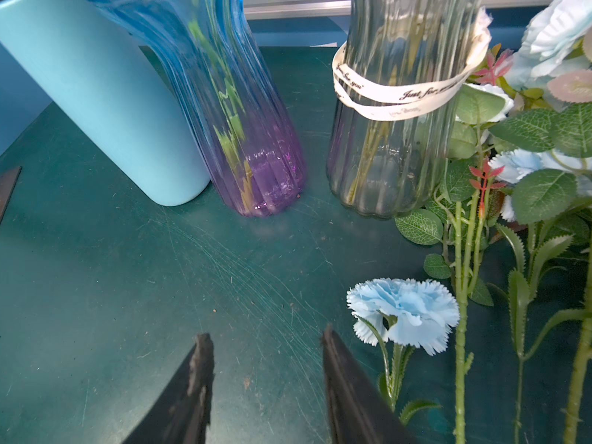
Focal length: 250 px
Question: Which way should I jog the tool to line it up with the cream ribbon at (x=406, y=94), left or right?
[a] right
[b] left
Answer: [a]

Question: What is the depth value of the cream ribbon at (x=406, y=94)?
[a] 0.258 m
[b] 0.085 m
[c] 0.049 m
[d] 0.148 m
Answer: [d]

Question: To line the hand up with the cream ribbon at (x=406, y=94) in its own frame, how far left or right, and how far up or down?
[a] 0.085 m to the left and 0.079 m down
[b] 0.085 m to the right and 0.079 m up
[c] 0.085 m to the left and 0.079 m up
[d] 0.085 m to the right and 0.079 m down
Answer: [b]

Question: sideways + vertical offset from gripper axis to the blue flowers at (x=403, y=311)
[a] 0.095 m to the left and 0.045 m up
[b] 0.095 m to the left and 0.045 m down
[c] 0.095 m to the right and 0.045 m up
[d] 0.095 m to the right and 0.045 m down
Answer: [d]

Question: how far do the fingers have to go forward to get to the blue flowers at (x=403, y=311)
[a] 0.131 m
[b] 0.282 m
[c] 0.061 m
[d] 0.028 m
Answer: [c]

